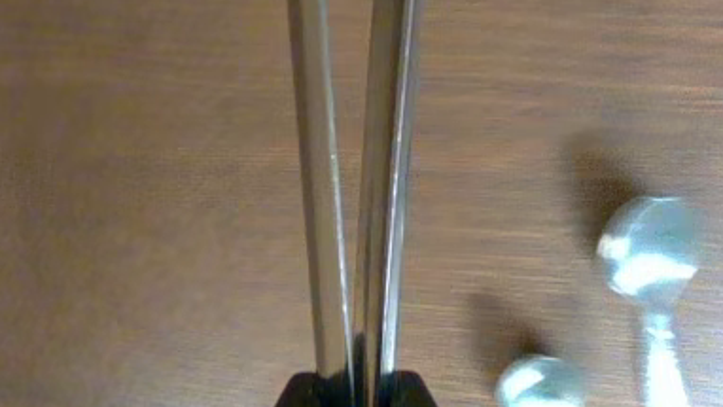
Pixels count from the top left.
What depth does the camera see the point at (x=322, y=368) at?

About 9.1 inches from the camera.

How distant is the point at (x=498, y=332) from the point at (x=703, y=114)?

Somewhere around 4.0 inches.

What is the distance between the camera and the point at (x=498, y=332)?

It's roughly 8.7 inches from the lens.

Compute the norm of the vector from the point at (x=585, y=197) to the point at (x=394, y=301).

It's about 3.0 inches.

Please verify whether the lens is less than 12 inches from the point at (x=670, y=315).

yes

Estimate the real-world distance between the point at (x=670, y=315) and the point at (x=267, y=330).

About 5.7 inches apart.

